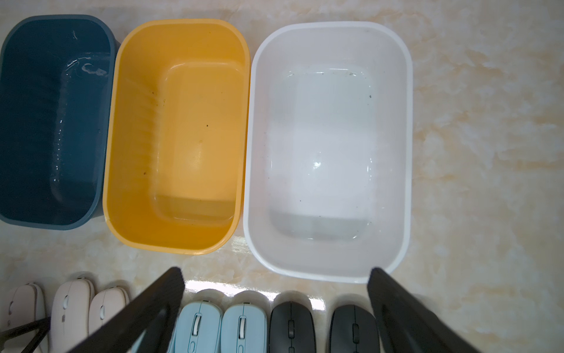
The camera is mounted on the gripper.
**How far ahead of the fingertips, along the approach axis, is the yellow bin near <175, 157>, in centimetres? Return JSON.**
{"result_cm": 19.8}

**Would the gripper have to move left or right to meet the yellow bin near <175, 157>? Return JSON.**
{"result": "left"}

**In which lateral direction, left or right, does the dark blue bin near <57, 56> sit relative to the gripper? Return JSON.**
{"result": "left"}

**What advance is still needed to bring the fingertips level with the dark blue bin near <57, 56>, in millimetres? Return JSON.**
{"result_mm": 268}

